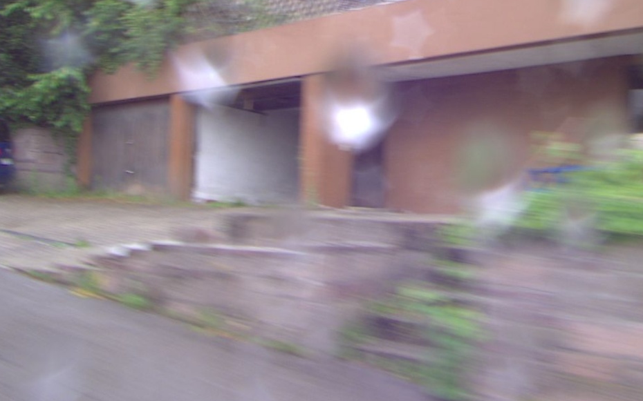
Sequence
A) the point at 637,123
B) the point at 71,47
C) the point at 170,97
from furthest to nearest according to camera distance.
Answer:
the point at 71,47, the point at 170,97, the point at 637,123

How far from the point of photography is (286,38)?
12037 mm

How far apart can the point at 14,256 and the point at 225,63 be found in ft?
20.2

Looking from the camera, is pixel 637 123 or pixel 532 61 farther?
pixel 532 61

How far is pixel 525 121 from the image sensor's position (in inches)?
423

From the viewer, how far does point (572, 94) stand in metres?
10.2

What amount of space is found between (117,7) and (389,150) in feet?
22.4

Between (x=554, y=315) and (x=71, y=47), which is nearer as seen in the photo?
(x=554, y=315)

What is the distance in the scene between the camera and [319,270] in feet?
15.7

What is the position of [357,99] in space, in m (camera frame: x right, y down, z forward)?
(0.66, -1.74, 12.11)

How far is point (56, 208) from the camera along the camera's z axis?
1318cm

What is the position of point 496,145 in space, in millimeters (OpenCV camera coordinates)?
(2913, -879, 11085)

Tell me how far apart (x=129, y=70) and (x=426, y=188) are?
7351 millimetres

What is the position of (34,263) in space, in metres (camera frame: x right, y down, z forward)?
(-2.97, 0.64, 7.59)

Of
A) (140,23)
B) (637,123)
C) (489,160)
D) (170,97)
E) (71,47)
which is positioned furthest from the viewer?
(71,47)

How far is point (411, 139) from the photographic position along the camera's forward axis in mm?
12339

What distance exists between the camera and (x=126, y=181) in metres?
15.7

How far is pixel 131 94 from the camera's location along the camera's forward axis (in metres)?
15.3

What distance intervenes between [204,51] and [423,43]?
17.0 feet

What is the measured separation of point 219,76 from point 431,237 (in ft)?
27.7

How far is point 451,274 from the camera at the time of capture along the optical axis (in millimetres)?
5346

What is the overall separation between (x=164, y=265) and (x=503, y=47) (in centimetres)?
565

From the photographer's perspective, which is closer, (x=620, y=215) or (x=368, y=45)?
(x=620, y=215)
